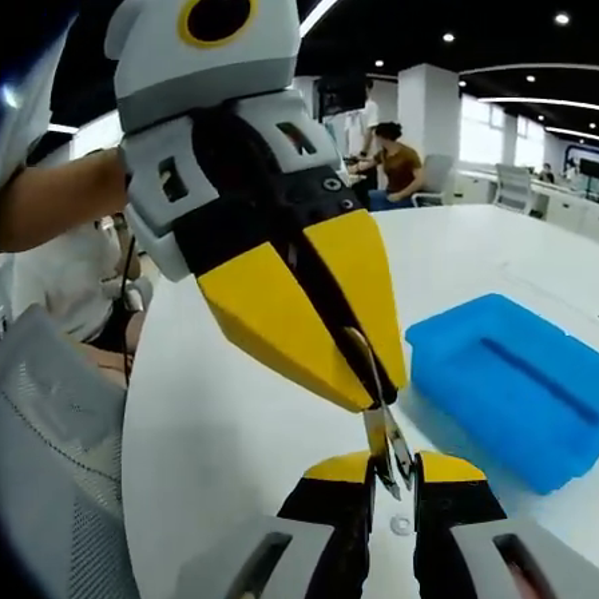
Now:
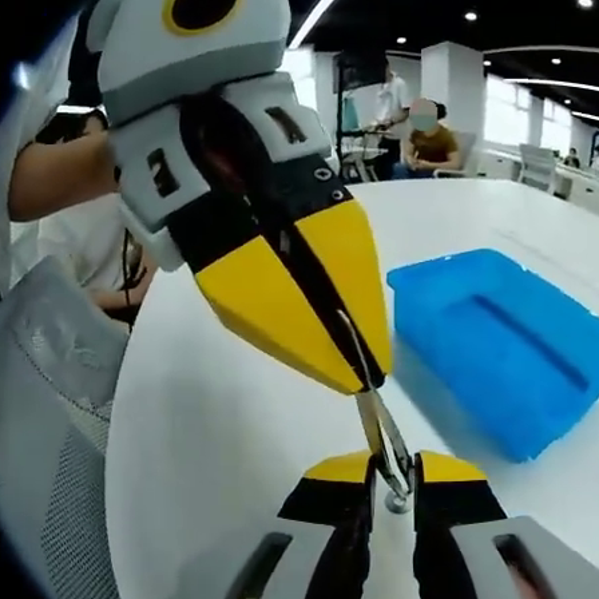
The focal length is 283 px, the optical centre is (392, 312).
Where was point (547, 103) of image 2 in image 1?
[520, 120]
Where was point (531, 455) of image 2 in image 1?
[550, 489]
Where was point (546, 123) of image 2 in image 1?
[519, 140]
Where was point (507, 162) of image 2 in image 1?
[483, 182]
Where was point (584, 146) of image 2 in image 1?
[558, 160]
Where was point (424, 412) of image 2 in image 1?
hidden
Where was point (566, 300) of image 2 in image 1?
[572, 341]
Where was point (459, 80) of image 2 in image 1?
[435, 102]
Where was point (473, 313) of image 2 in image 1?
[483, 357]
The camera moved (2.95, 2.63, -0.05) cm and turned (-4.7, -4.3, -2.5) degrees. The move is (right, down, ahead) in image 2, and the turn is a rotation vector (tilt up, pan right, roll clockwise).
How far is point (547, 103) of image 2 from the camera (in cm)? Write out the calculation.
In image 1: (520, 120)
Lens distortion: too large to triangulate
Depth by eye ≈ 395.8 cm
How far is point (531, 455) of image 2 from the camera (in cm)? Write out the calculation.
In image 1: (550, 489)
Lens distortion: too large to triangulate
Depth by eye ≈ 13.6 cm
